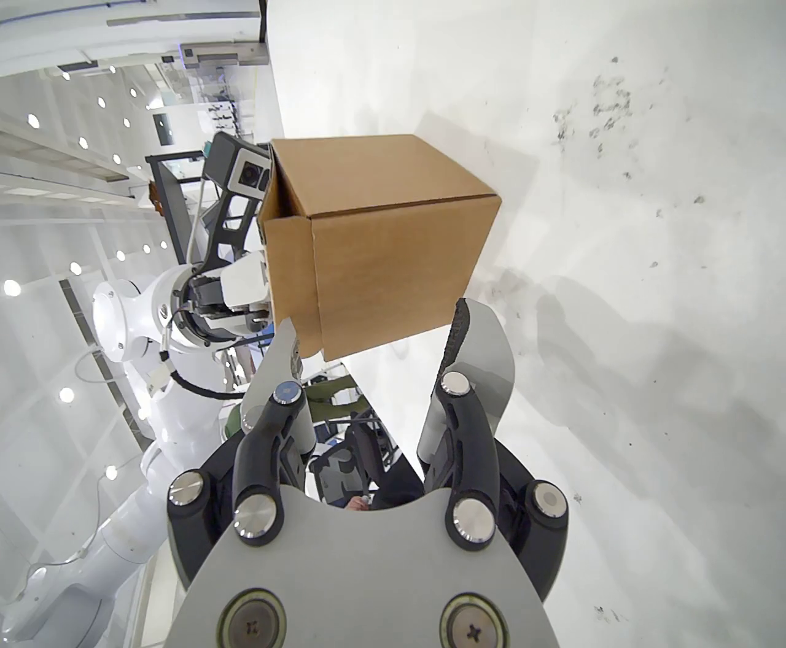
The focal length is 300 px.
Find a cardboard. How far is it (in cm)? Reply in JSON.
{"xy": [375, 230], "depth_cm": 10.5}
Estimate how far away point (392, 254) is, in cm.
11.6
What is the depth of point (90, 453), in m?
3.50
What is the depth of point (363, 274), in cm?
11.8
